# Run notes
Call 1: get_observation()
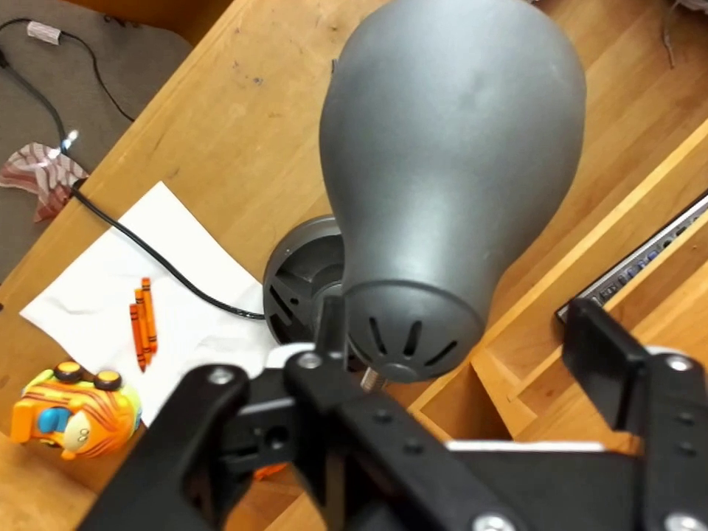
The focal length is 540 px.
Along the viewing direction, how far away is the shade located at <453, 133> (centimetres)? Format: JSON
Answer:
{"estimate_cm": 19.7}
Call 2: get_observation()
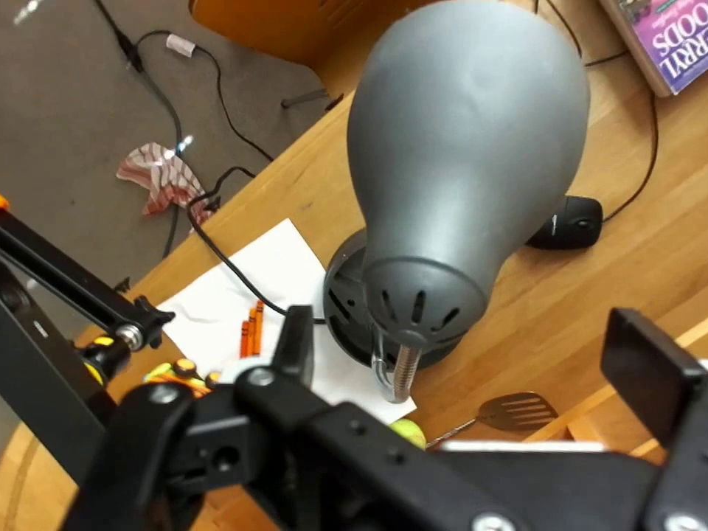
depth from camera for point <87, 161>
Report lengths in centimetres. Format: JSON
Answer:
{"estimate_cm": 136.4}
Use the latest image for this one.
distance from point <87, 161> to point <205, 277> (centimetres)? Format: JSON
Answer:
{"estimate_cm": 91.0}
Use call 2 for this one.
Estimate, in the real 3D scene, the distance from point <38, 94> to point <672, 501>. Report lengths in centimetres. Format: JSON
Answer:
{"estimate_cm": 156.6}
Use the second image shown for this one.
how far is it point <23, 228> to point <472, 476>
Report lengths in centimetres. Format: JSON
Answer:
{"estimate_cm": 41.0}
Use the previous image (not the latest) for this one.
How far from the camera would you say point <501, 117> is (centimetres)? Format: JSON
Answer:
{"estimate_cm": 19.9}
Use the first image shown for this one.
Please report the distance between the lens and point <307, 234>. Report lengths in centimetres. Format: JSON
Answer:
{"estimate_cm": 54.1}
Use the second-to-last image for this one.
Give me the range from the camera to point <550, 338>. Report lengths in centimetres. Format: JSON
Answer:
{"estimate_cm": 46.0}
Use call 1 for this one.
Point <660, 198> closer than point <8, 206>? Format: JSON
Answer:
{"estimate": true}
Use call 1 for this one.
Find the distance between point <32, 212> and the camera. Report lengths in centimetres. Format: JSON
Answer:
{"estimate_cm": 127.2}
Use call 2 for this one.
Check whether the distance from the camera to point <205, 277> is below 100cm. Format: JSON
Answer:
{"estimate": true}
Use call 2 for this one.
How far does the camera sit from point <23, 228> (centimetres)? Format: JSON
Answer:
{"estimate_cm": 39.8}
